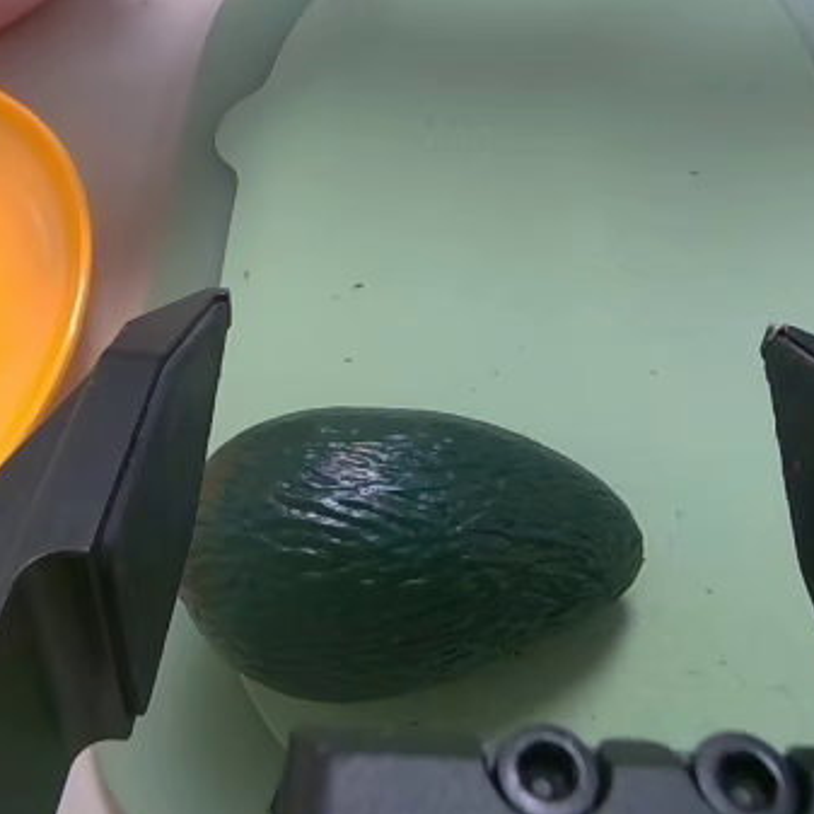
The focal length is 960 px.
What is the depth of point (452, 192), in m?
0.291
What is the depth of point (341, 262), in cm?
28.2
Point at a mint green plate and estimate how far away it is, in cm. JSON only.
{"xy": [559, 136], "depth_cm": 29.7}
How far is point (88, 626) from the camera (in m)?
0.083
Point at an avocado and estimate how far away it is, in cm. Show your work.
Pixel: (382, 551)
Edges: (411, 411), (411, 689)
Size in the image = 689 - 411 = 278 px
Actual size: about 5.3 cm
Depth = focal length * actual size / size in the image = 960 * 5.3 / 278 = 18.3 cm
